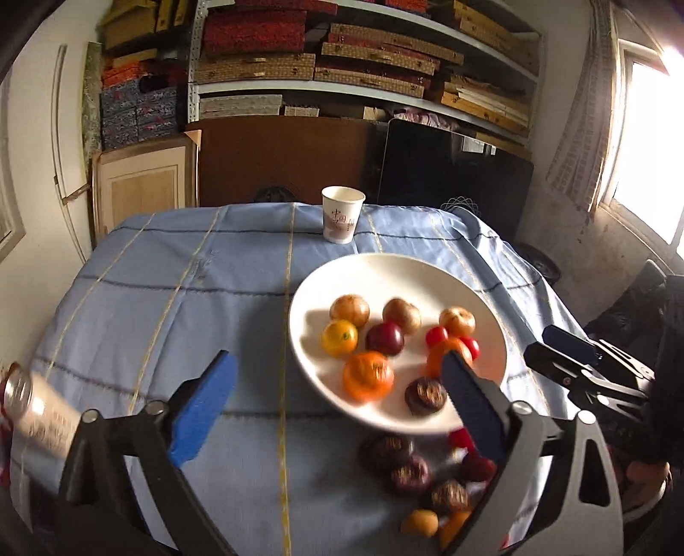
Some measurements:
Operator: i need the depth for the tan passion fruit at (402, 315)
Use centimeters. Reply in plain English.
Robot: Seen from the camera, the tan passion fruit at (402, 315) lies at a depth of 27.2 centimeters.
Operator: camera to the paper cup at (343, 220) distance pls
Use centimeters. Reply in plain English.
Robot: The paper cup at (343, 220) sits 42.0 centimeters from the camera.
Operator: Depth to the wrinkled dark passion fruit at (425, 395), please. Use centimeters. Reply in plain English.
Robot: The photo places the wrinkled dark passion fruit at (425, 395) at a depth of 21.1 centimeters.
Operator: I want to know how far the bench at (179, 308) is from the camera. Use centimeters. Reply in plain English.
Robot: The range from the camera to the bench at (179, 308) is 28.8 centimeters.
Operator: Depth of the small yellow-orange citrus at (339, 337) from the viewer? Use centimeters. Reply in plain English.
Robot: In this image, the depth of the small yellow-orange citrus at (339, 337) is roughly 24.2 centimeters.
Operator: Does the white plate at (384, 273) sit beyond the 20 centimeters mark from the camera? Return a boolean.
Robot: True
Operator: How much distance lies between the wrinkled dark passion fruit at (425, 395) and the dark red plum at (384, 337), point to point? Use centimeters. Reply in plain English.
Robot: From the wrinkled dark passion fruit at (425, 395) to the dark red plum at (384, 337) it is 6.8 centimeters.
